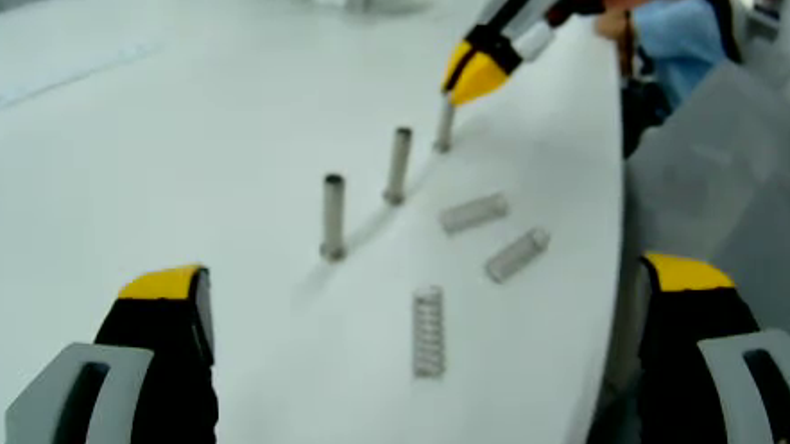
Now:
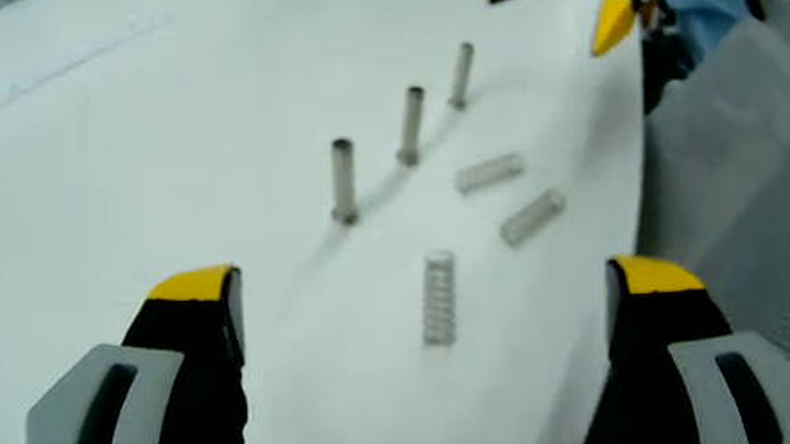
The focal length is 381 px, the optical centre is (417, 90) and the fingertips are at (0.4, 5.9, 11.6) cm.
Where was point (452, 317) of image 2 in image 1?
[441, 350]
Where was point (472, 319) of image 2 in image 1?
[460, 353]
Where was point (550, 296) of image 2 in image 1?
[536, 330]
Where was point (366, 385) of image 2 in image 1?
[357, 415]
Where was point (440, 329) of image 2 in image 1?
[429, 362]
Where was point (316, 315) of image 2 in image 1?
[305, 345]
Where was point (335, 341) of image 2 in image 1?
[325, 370]
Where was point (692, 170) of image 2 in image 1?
[671, 210]
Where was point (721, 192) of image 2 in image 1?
[699, 229]
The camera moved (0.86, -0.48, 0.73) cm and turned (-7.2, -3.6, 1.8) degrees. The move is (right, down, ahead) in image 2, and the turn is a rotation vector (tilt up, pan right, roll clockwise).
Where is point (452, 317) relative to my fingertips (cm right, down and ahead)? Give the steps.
Match in image 1: (441, 350)
Lens distortion: too large to triangulate
Depth by eye ~ 16.9 cm
Right of the camera ~ 1.8 cm
Down from the camera ~ 11.6 cm
Offset = (right, down, depth) - fingertips = (1.8, 11.6, 16.9) - (0.4, 5.9, 11.6) = (1.4, 5.7, 5.3) cm
If I closed now, would that point be between the fingertips? no
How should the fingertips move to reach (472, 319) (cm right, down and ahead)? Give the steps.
Match in image 1: (460, 353)
Lens distortion: too large to triangulate
Depth by eye ~ 16.9 cm
Right of the camera ~ 2.8 cm
Down from the camera ~ 11.7 cm
Offset = (right, down, depth) - fingertips = (2.8, 11.7, 16.9) - (0.4, 5.9, 11.6) = (2.4, 5.8, 5.3) cm
If I closed now, would that point be between the fingertips? no
